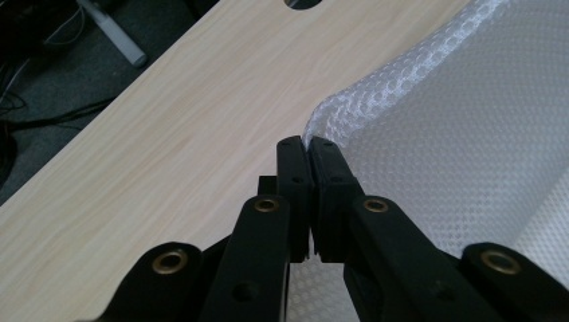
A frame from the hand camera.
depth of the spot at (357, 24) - 30 centimetres
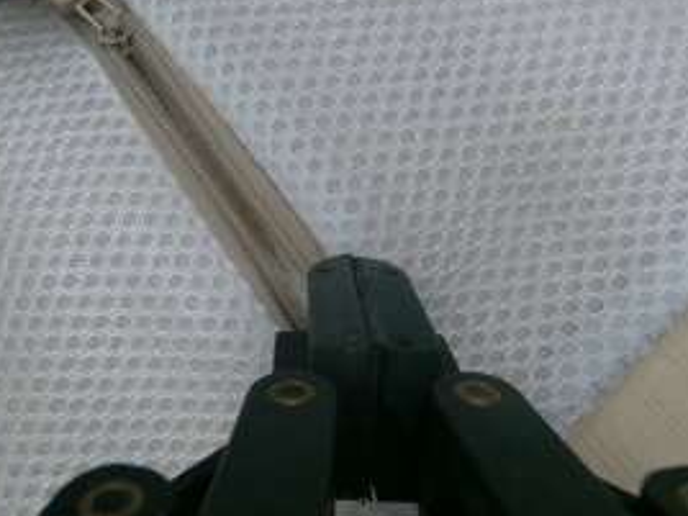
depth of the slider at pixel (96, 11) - 12 centimetres
